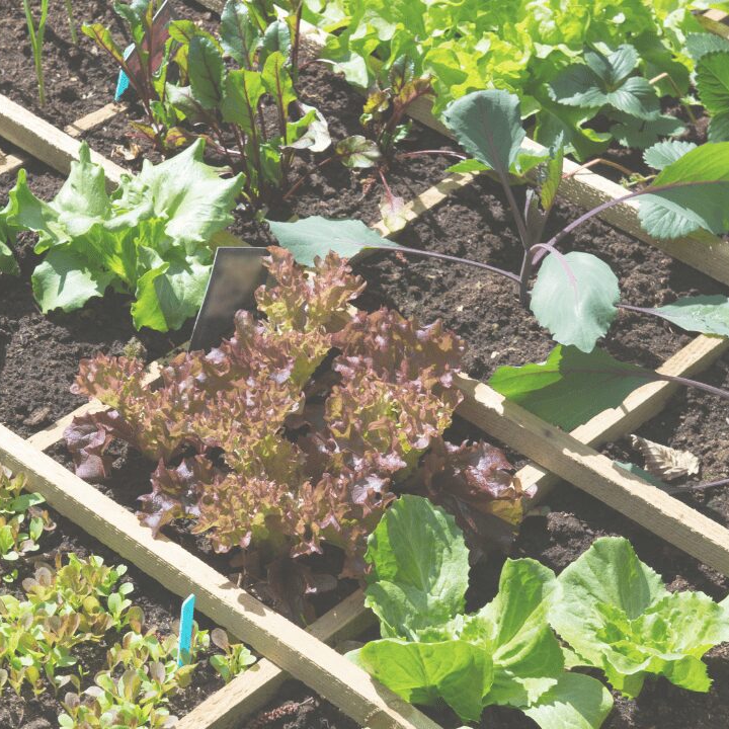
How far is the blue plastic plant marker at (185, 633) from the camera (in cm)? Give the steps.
Edge pixels: (189, 595), (183, 665)
Physical size across the view ≈ 12.8 cm
Size in pixels = √((189 - 183)² + (665 - 595)²) = 70 px
Focal length ≈ 1400 px
Distance from the camera = focal length · physical size / size in pixels = 1400 · 12.8 / 70 = 256.0 cm
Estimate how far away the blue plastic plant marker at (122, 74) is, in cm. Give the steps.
Edge pixels: (132, 43), (119, 101)
Physical size across the view ≈ 16.3 cm
Size in pixels = √((132 - 119)² + (101 - 43)²) = 59 px
Distance from the camera = focal length · physical size / size in pixels = 1400 · 16.3 / 59 = 386.8 cm
